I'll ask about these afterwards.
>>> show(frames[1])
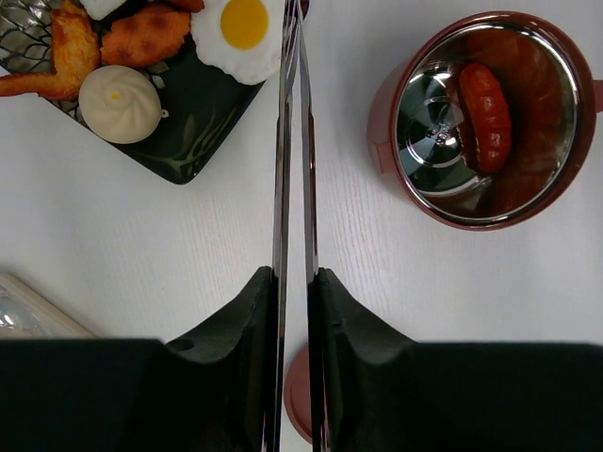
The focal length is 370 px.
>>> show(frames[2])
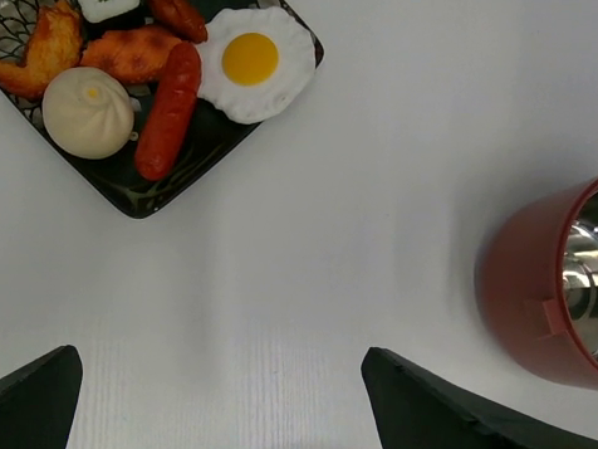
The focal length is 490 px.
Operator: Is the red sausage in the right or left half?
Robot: Left.
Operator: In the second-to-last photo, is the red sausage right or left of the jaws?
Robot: Right.
